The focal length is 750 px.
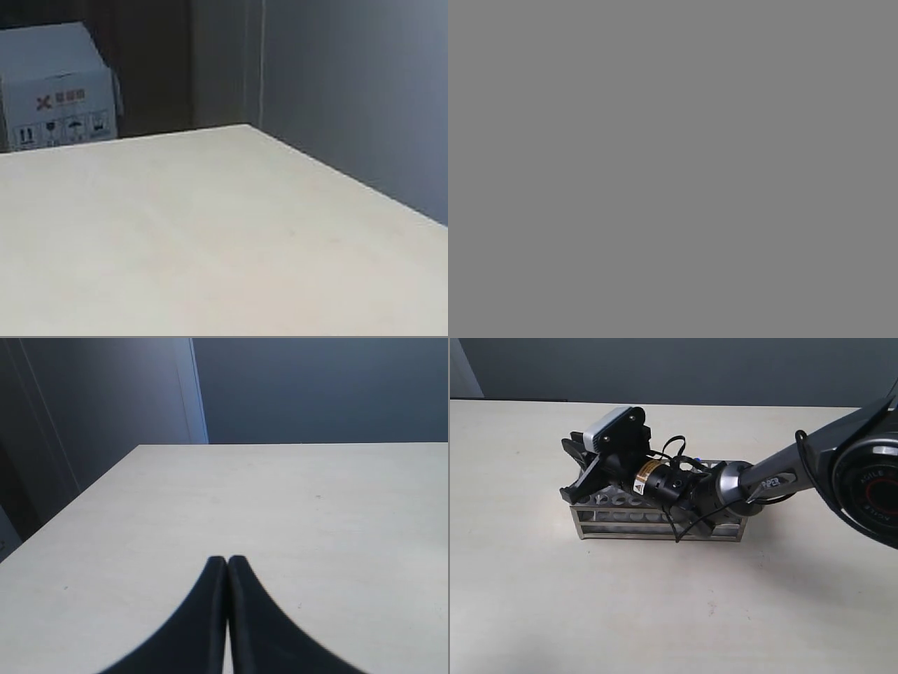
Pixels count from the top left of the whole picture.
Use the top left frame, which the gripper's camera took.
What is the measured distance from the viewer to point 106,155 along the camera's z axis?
0.691 metres

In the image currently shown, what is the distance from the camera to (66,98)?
1.401 metres

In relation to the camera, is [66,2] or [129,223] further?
[66,2]

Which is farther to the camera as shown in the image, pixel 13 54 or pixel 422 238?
pixel 13 54

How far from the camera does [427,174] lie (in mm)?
1053

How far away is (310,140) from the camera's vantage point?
1331mm

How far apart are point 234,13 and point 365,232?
1.006 m

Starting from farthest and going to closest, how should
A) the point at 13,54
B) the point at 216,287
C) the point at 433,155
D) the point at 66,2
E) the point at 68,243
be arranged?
the point at 66,2, the point at 13,54, the point at 433,155, the point at 68,243, the point at 216,287

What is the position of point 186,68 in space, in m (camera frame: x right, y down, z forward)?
(-0.081, -0.217, 1.674)

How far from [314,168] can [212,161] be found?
0.092m

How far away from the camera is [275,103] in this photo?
4.657 feet

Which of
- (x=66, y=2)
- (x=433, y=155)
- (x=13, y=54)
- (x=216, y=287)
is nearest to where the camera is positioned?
(x=216, y=287)

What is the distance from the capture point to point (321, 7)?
48.18 inches

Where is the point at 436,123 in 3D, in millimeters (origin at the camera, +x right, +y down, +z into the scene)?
(290, -61, 1017)

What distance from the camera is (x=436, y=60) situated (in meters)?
0.996

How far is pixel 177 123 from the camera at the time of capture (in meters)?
1.701

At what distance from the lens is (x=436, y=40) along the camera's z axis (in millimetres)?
990

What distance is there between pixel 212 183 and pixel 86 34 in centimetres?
88.9

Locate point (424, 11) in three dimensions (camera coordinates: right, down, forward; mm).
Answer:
(268, -209, 1002)

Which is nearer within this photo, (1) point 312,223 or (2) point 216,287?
(2) point 216,287

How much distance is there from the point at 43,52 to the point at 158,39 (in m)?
0.297

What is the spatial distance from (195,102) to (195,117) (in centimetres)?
3.6

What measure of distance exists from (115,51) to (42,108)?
0.249 metres
